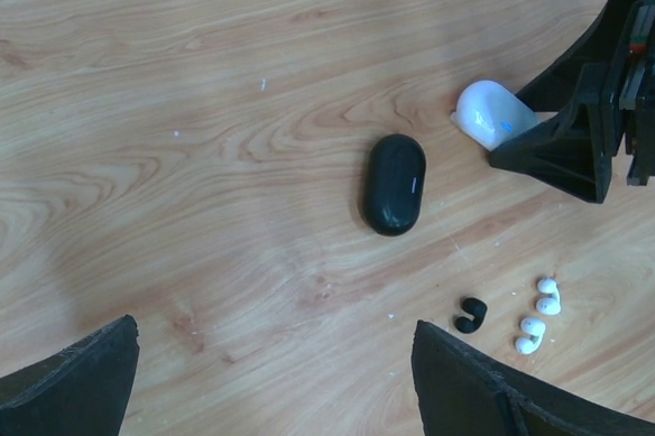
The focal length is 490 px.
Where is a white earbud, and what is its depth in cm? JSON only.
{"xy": [547, 305], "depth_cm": 36.3}
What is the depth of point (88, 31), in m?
0.273
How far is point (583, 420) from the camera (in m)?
0.077
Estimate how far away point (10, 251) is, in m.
0.262
